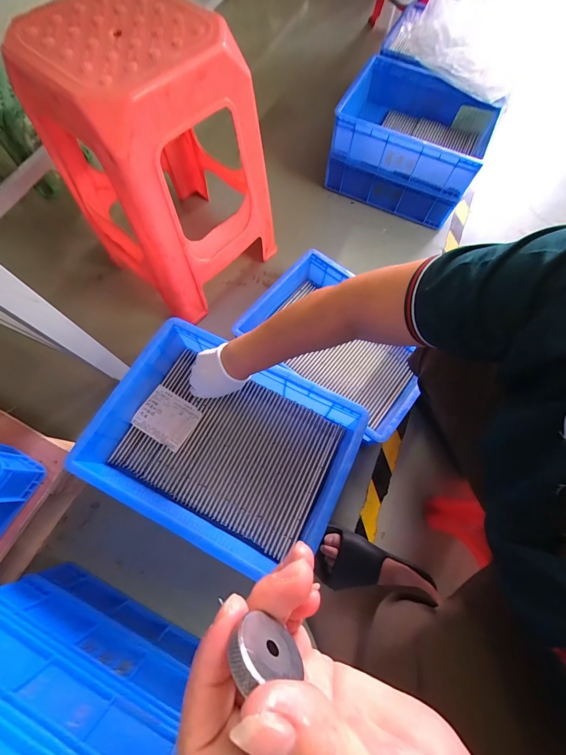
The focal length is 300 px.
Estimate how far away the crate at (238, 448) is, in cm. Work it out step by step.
Edges: (109, 395), (334, 511)
True size ≈ 44.2 cm
Size in pixels = √((334 - 109)² + (511 - 395)²) = 253 px
Depth = focal length × true size / size in pixels = 300 × 44.2 / 253 = 52.4 cm
